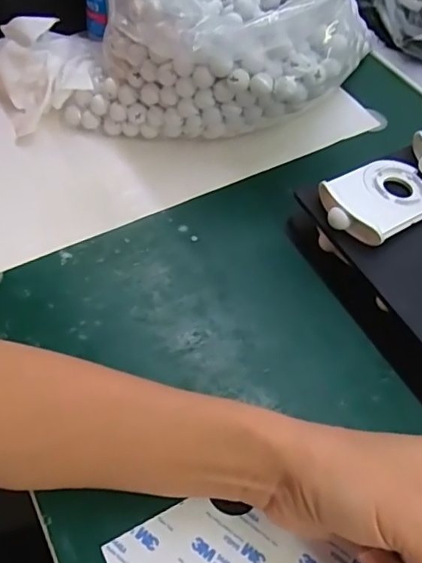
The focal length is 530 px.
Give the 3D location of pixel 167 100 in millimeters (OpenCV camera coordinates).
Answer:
(-35, -145, 424)

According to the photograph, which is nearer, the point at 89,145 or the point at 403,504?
the point at 403,504

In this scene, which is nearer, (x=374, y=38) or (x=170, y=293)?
(x=170, y=293)

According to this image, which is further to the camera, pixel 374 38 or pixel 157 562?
pixel 374 38

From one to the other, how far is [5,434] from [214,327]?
0.155 meters

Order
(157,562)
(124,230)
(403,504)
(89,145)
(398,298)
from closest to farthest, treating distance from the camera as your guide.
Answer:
(403,504)
(157,562)
(398,298)
(124,230)
(89,145)

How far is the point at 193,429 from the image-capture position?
0.853ft

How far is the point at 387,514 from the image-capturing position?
0.742ft

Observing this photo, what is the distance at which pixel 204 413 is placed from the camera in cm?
26.4

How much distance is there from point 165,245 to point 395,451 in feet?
0.723

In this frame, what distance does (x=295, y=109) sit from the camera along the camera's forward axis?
1.376 feet

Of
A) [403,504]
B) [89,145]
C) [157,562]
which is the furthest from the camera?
[89,145]

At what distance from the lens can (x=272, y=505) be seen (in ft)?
0.866

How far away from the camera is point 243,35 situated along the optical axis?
369 millimetres

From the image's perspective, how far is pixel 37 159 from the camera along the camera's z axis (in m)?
0.459

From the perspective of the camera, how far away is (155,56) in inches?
15.79

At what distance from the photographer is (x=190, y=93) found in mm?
412

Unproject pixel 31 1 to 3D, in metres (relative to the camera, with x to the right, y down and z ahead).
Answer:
(-0.175, -0.273, 0.505)

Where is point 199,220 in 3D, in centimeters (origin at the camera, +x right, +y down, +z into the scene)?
(-0.9, -4.8, 42.0)

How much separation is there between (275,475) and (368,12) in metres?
0.528

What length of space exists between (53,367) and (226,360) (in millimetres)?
117

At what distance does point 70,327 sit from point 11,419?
0.102 m

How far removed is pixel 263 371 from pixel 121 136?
246 mm
